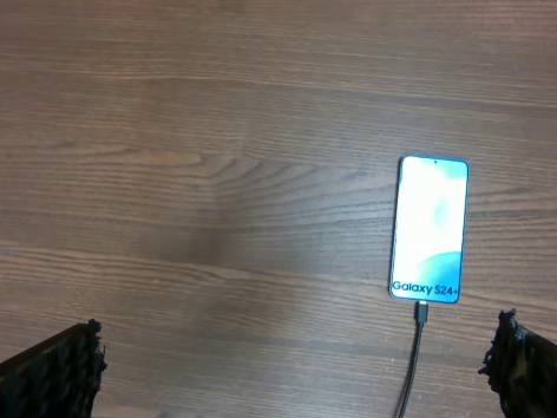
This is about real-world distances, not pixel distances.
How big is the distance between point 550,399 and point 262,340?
36.5cm

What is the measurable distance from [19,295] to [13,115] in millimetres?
208

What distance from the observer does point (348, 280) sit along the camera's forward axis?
0.421m

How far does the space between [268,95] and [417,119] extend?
0.564 ft

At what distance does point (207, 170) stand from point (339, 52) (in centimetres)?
20.4

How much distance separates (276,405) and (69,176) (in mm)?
346

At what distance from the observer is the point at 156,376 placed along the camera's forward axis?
0.419 m

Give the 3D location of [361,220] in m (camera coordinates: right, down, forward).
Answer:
(0.093, 0.013, 0.426)

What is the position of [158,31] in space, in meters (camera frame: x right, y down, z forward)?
(-0.140, -0.208, 0.450)

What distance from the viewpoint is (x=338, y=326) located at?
0.418 metres

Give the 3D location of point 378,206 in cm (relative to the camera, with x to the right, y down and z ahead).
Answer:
(11.1, -0.3, 42.7)

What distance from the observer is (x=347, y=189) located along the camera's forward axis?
42.9 centimetres

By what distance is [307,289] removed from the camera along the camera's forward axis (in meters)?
0.422

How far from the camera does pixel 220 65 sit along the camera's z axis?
17.52 inches

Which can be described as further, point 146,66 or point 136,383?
point 146,66

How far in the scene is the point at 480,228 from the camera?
42.2cm

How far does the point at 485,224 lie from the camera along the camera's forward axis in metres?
0.422

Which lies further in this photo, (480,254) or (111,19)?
(111,19)

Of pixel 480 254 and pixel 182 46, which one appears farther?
pixel 182 46

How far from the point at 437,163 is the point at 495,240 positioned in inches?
4.23

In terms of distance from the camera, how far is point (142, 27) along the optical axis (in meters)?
0.451
